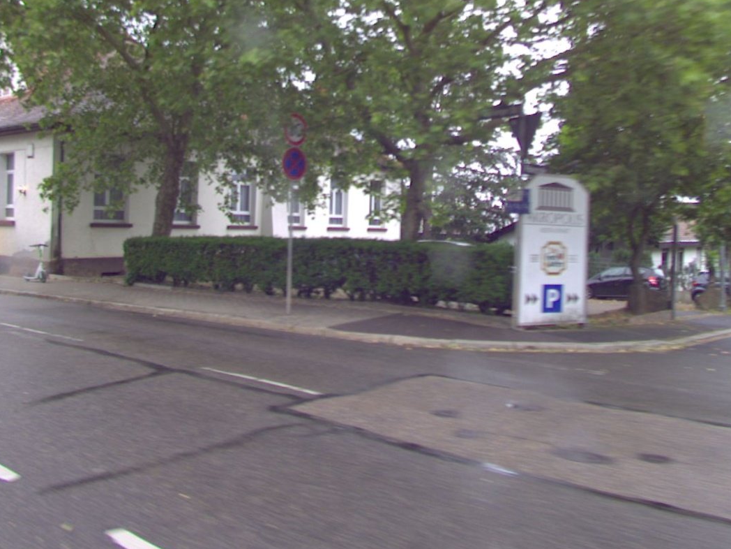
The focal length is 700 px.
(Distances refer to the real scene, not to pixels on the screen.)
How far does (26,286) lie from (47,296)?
12.9ft

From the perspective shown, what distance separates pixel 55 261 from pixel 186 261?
7.95m

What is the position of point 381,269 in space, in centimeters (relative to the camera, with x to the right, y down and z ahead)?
(29, -9, 1357)

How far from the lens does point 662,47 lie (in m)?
7.64

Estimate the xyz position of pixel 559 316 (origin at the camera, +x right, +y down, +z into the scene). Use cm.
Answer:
(324, 67, 1188)

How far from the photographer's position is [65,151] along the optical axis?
22653 millimetres

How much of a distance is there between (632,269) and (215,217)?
55.7 feet

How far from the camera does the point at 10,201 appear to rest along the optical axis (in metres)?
25.4

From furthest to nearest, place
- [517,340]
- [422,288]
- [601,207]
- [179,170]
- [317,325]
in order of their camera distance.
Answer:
[179,170]
[601,207]
[422,288]
[317,325]
[517,340]

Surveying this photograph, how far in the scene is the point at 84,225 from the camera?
76.8ft

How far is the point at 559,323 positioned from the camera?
11.9 metres

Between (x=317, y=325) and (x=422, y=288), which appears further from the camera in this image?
(x=422, y=288)

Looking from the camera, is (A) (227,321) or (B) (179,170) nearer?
(A) (227,321)

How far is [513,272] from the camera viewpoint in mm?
11909

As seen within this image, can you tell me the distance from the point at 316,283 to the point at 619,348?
615 cm

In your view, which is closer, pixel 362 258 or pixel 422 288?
pixel 422 288

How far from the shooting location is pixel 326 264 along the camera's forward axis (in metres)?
14.2

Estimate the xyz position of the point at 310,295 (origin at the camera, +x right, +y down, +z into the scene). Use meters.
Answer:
(-1.21, 0.45, 15.17)

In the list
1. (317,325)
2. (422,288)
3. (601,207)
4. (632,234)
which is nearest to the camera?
(317,325)

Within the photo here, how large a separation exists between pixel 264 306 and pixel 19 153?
14.1 metres

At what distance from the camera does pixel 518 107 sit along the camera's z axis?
11.3 meters

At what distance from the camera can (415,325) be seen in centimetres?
1173

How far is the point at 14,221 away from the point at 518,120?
19549mm
